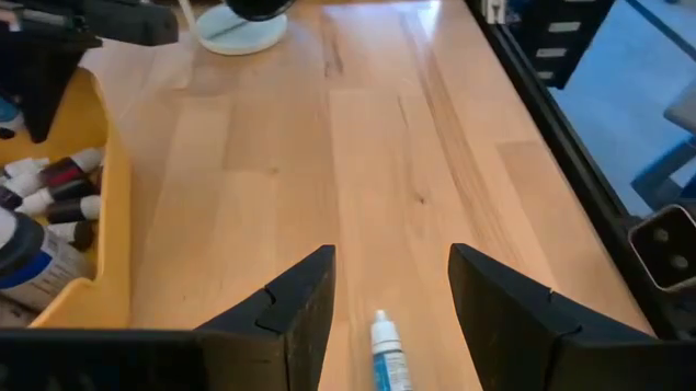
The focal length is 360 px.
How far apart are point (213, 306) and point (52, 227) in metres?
0.130

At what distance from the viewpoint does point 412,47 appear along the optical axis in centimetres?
41.6

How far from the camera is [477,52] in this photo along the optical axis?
414 mm

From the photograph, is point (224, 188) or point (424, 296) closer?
point (424, 296)

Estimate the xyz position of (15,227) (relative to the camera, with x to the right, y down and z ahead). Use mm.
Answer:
(-157, 15, 168)

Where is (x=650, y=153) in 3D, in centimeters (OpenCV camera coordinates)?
(98.5, -13.6, 113.6)

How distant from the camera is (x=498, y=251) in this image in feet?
0.852

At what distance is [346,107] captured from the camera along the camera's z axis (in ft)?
1.148

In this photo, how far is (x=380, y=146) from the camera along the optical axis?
0.320 metres

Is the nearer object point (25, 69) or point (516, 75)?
point (25, 69)

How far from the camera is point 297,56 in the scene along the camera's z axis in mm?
401

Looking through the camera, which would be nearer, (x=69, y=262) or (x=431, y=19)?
(x=69, y=262)

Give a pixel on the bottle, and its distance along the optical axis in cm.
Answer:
(387, 354), 20.1 cm

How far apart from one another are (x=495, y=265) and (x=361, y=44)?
386mm

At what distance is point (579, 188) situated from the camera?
285 millimetres

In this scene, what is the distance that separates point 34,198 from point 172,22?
17.2 cm

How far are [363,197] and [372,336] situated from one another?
0.111 m

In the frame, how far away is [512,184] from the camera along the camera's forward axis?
0.296 m
